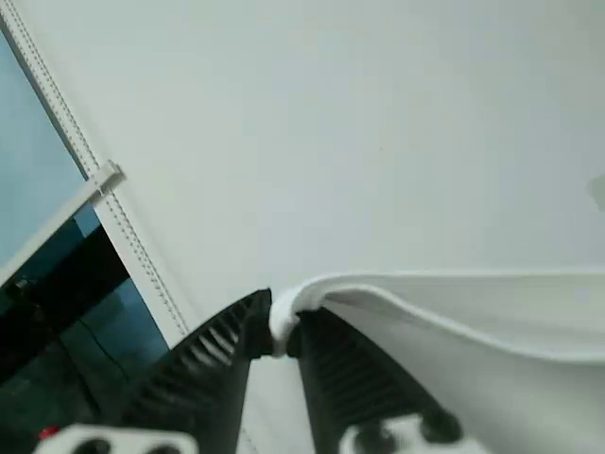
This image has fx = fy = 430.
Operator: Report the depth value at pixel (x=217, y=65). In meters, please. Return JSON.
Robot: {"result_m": 0.654}
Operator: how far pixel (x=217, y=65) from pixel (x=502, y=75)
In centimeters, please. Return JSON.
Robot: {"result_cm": 39.9}
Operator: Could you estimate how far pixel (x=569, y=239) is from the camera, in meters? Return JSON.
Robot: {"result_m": 0.472}
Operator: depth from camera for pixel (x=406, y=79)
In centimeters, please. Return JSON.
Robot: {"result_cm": 54.4}
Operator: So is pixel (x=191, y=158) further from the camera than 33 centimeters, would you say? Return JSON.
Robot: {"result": true}
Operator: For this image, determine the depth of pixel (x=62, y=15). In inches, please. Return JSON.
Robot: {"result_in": 31.0}
